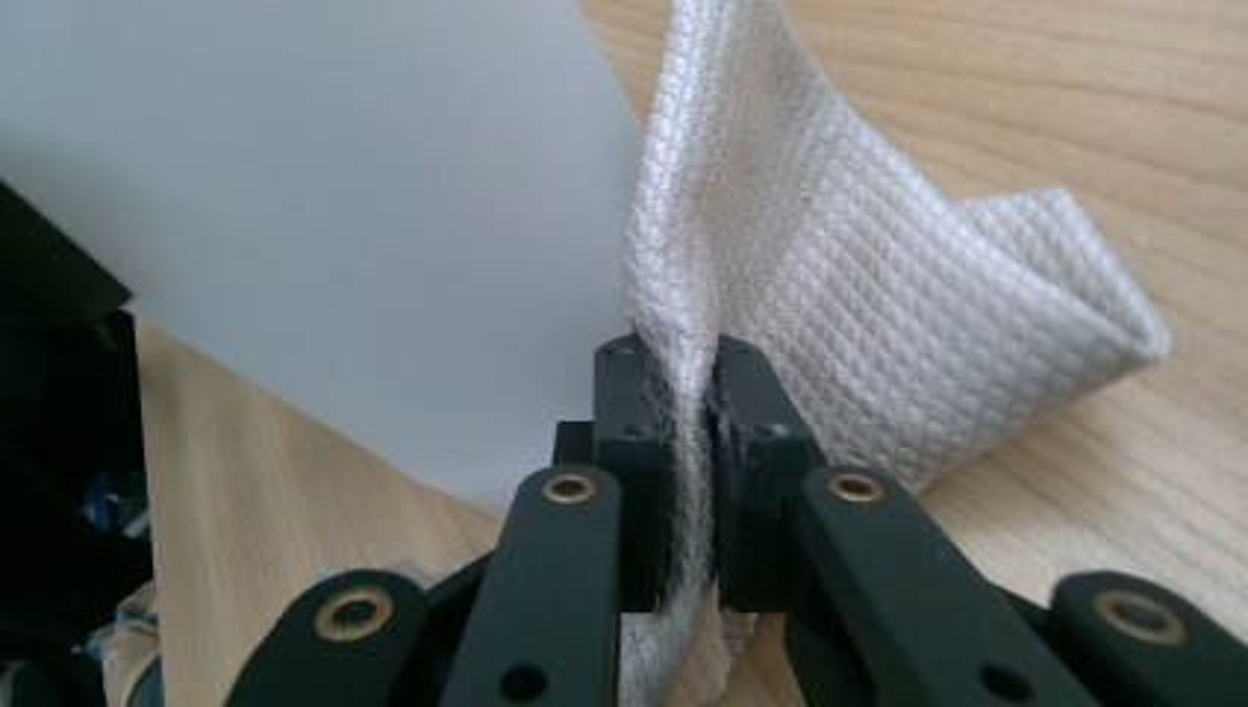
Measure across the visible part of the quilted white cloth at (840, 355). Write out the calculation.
Real span ≈ 6.2 cm
Endpoints: (655, 352), (1149, 362)
Apparent span = √((1149 - 655)² + (362 - 352)²) = 494 px
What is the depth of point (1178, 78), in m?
0.13
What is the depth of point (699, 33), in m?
0.09
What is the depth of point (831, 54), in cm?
17.8
